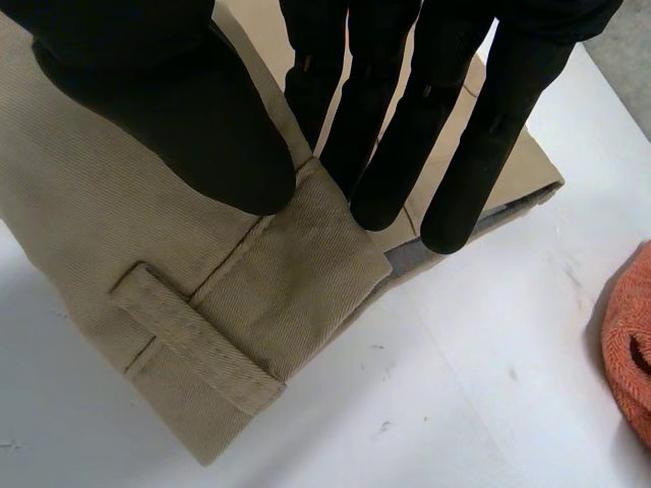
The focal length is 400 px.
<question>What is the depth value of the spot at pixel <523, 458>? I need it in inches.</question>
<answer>8.2 in</answer>
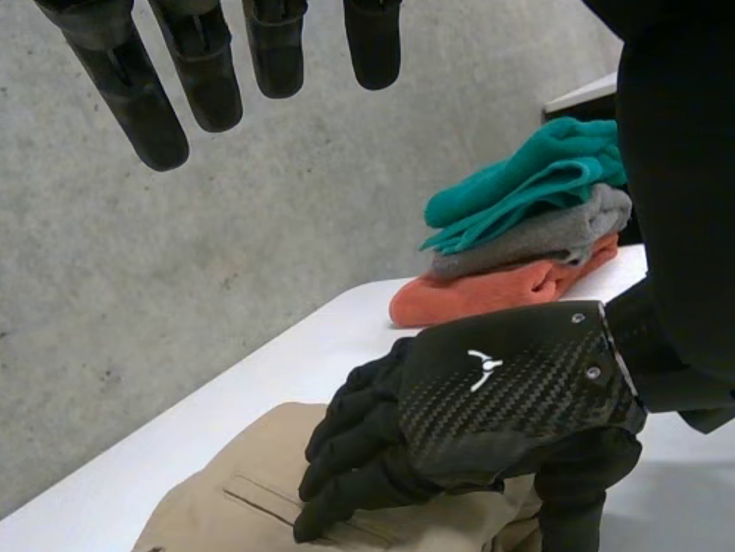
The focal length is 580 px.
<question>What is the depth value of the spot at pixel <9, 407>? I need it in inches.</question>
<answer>23.9 in</answer>
